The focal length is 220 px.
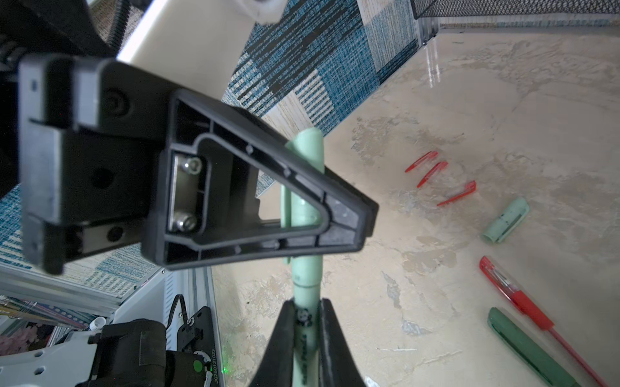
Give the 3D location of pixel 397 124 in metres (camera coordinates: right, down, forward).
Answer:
(0.170, -0.115, 0.410)

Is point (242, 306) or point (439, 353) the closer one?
point (439, 353)

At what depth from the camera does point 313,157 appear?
0.266ft

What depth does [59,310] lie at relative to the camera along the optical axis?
48.3 centimetres

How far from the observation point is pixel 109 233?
0.274 feet

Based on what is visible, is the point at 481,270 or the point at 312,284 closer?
the point at 312,284

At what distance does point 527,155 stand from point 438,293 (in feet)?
0.647

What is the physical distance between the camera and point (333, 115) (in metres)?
0.570

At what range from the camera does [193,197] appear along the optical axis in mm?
88

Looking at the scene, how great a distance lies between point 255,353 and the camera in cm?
30.7

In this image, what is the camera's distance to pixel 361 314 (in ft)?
0.871

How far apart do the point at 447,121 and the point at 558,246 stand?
21.3cm

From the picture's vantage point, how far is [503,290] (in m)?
0.210

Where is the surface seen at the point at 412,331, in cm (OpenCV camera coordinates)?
(11.2, 14.0, 23.2)

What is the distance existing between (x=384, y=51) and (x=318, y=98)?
0.660 feet

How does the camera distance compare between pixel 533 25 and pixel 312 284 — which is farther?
pixel 533 25

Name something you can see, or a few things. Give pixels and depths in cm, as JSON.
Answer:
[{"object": "loose mint cap", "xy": [506, 224], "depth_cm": 23.4}, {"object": "mint pen", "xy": [304, 348], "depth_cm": 8.9}, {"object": "green pen", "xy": [530, 352], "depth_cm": 17.8}, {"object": "red pen", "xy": [517, 294], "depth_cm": 20.1}]

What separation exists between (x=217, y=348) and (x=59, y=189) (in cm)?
36.6
